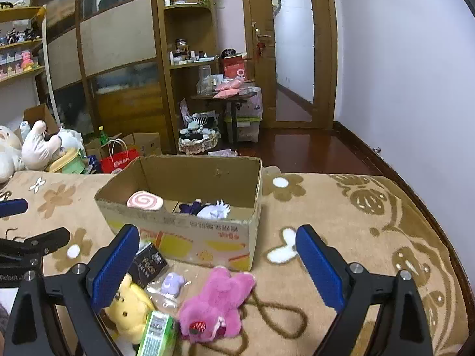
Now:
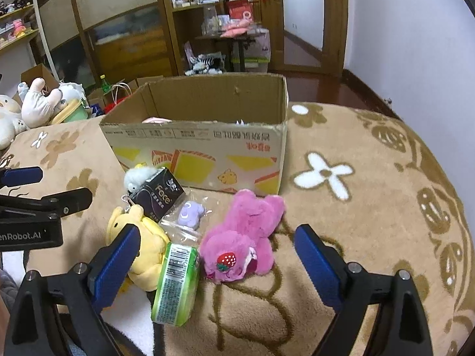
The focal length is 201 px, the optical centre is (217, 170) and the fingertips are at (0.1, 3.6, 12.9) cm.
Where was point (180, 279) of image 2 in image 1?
[159, 338]
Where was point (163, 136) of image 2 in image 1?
[148, 219]
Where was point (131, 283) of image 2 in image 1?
[119, 334]
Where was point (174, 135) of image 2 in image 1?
[158, 220]
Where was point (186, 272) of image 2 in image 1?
[164, 334]
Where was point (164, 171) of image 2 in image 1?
[150, 246]
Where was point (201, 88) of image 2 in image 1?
[186, 167]
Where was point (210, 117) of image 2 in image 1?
[194, 194]
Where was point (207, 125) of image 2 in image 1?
[185, 216]
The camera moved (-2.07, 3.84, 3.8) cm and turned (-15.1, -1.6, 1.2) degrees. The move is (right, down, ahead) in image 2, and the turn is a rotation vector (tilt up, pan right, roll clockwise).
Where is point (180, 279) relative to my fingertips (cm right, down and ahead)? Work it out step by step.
Same point in image 1: (159, 338)
Lens distortion: too large to triangulate
Depth ~ 14.7 cm
Right of the camera ~ -3.0 cm
Down from the camera ~ 9.0 cm
Offset = (right, down, depth) - fingertips = (-3.0, 9.0, 14.7) - (0.1, 3.6, 12.9) = (-3.1, 5.4, 1.8) cm
Would closing now pinch that exact spot? no
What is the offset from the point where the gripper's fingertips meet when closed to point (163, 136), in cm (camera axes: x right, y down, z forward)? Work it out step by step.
Same point in image 1: (148, 219)
Lens distortion: too large to triangulate
Depth ~ 22.2 cm
Right of the camera ~ -6.2 cm
Down from the camera ~ -3.9 cm
Offset = (right, down, depth) - fingertips = (-6.2, -3.9, 22.2) - (0.1, 3.6, 12.9) = (-6.3, -7.5, 9.3) cm
Would closing now pinch that exact spot? no
